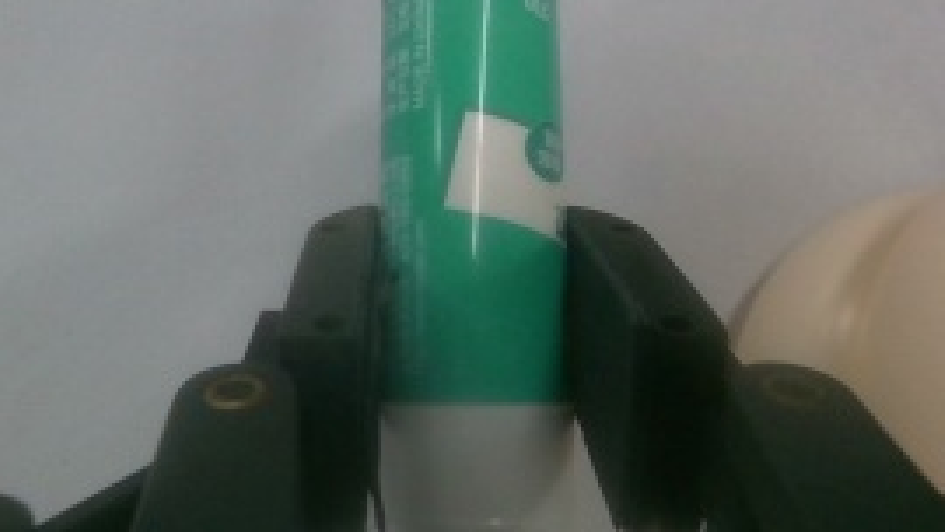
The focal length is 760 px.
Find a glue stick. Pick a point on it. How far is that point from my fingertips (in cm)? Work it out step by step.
Where the fingertips would meet: at (464, 274), depth ≈ 11.4 cm
Glue stick: at (477, 418), depth ≈ 7.6 cm
Forward = object depth - fingertip depth = 7.6 - 11.4 = -3.8 cm
Right of the fingertips ≈ -0.2 cm
Down from the fingertips ≈ 1.2 cm
Straight-line distance = √(forward² + right² + down²) = √((-3.8)² + (-0.2)² + 1.2²) = 4.0 cm
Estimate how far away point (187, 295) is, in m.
0.134
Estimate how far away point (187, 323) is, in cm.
13.3
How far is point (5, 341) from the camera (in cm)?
12.6
